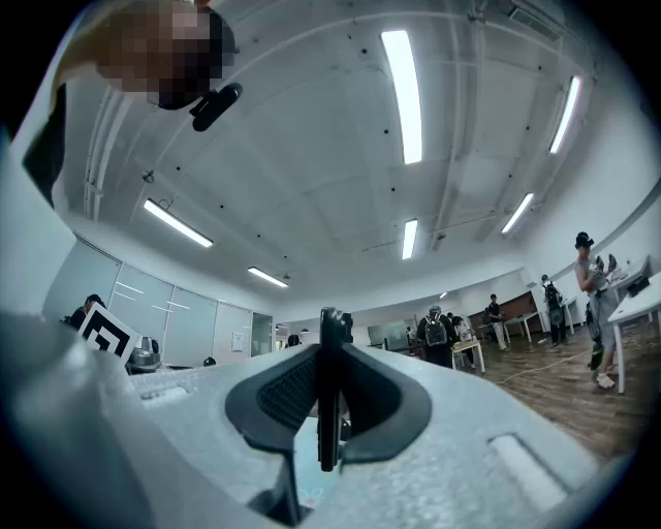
- distance from camera to the surface at (350, 234)? (Unit: m) Number only.
= 3.58
- Tell which is farther away: the surface at (283, 162) or the surface at (228, 348).
= surface at (228, 348)
- Is the surface at (242, 262) less than 9.6 meters out from the lens?
= Yes
